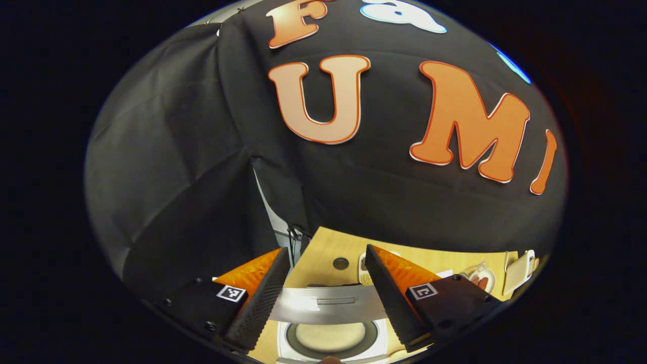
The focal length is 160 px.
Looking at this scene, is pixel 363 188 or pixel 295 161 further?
pixel 295 161

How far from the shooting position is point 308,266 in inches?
19.73

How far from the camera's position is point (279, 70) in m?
0.383

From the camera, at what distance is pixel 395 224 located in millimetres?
546

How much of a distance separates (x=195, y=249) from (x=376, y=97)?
843 millimetres

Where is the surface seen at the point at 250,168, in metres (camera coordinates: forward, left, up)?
(0.721, 0.351, 0.089)

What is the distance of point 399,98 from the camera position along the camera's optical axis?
0.963 feet

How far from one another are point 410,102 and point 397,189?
28.6 centimetres

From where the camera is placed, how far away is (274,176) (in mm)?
769

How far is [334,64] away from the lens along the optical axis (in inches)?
12.00

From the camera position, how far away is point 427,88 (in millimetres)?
240

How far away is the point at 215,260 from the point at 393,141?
888 mm

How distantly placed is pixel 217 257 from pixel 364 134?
32.89 inches

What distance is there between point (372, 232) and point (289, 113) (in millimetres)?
620

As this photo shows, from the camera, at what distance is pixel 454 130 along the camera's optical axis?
26.0cm

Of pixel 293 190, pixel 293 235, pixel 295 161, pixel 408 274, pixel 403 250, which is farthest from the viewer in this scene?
pixel 293 235

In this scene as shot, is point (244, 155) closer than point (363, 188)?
No

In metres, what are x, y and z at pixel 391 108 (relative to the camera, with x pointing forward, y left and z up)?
(0.320, -0.161, 0.204)

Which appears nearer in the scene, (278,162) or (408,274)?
(408,274)

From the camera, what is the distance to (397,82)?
0.269m

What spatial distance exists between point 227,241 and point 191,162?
45.8cm

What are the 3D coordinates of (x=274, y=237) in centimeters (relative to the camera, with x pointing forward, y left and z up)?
(113.3, 37.4, -46.5)

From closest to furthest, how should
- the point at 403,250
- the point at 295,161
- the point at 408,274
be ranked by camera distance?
the point at 408,274
the point at 403,250
the point at 295,161
